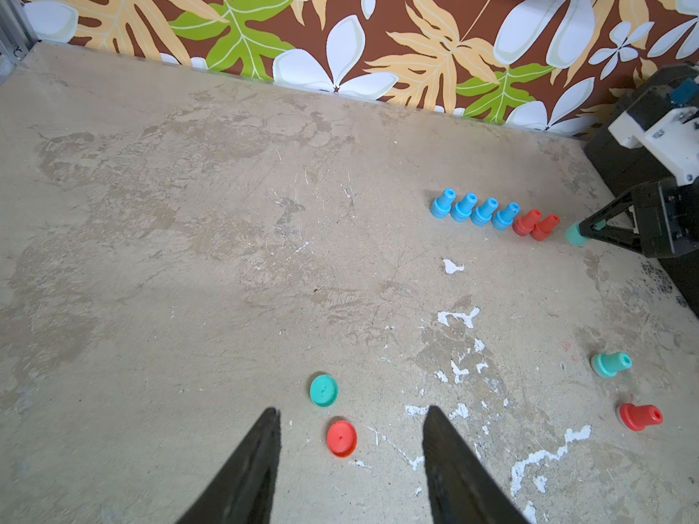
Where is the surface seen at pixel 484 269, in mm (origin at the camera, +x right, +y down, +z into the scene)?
(185, 9, 398)

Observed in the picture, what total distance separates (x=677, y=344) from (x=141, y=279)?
689 mm

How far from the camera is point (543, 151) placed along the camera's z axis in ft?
1.94

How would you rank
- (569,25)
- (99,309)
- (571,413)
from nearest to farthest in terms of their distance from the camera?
(99,309) < (571,413) < (569,25)

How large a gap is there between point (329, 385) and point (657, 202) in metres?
0.33

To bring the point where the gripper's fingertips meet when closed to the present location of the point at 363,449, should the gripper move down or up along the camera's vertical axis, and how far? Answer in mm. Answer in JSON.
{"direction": "down", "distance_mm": 107}

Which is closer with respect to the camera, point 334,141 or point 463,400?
point 463,400

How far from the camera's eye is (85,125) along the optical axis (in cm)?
36.4

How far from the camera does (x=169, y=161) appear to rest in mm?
366

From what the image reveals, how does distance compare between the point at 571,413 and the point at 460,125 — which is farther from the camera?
the point at 460,125

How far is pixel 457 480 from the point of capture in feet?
0.22

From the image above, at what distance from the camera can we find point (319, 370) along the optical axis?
11.27 inches

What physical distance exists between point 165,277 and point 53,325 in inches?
3.47

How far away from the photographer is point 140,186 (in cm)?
33.9

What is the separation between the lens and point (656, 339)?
40.8 centimetres

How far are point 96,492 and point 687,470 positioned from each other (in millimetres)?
571

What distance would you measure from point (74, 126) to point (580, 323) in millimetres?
685

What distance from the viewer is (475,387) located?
1.027ft

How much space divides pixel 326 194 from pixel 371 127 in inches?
6.91

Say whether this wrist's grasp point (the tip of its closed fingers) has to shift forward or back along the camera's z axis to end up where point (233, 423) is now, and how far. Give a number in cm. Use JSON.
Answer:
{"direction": "forward", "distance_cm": 15.4}

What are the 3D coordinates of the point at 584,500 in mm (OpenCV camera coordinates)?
(228, 216, 283)

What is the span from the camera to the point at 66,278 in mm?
275

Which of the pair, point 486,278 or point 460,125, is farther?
point 460,125

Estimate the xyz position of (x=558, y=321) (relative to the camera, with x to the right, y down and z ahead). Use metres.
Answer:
(0.276, 0.073, 0.383)

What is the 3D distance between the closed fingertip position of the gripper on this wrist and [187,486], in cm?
20.9

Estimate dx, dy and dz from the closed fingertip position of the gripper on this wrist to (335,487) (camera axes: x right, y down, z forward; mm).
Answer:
(-13, 125, 149)

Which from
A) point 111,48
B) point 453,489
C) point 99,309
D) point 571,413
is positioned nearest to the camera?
point 453,489
